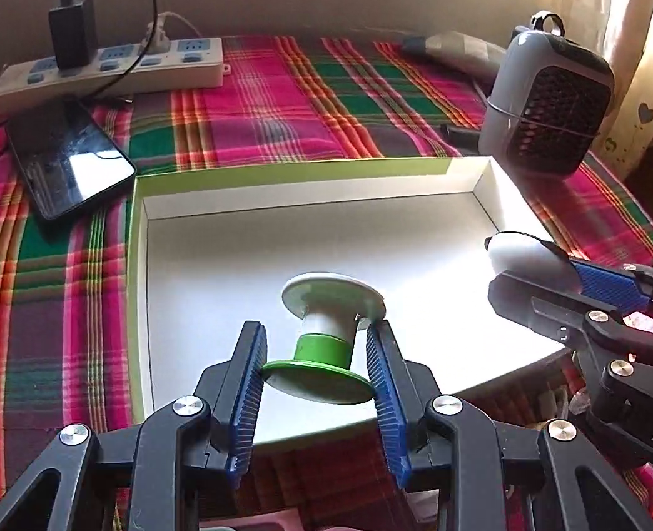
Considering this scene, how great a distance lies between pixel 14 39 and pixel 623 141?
1.20 metres

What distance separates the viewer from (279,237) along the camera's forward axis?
0.23 meters

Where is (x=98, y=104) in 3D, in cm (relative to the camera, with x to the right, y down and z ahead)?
(-21.2, -14.6, 28.9)

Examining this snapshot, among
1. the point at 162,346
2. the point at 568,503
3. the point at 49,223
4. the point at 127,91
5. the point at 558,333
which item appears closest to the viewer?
the point at 568,503

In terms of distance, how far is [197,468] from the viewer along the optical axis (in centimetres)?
6.8

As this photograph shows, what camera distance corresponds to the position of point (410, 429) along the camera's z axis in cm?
7.6

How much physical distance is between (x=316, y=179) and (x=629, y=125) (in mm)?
893

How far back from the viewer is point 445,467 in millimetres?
69

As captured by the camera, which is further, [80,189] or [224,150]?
[224,150]

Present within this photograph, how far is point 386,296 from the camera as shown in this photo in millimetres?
215

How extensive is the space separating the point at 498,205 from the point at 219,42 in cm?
31.1

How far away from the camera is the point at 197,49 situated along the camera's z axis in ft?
1.07

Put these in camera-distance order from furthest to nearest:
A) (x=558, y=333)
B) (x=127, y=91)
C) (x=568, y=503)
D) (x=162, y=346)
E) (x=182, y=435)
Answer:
(x=127, y=91) → (x=162, y=346) → (x=558, y=333) → (x=182, y=435) → (x=568, y=503)

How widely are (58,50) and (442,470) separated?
16.33 inches

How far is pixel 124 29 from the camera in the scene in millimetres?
375

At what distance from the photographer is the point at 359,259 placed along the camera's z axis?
0.23 m

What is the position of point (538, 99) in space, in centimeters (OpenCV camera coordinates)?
(16.8, -12.7, 24.9)

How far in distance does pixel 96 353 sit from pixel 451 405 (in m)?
0.17

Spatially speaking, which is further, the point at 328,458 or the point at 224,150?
the point at 224,150

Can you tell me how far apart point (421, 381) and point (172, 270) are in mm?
154

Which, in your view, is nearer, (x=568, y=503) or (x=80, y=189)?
(x=568, y=503)

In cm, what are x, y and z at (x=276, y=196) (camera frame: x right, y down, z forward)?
(-3.1, -4.2, 23.2)

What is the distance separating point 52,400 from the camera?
14.4cm
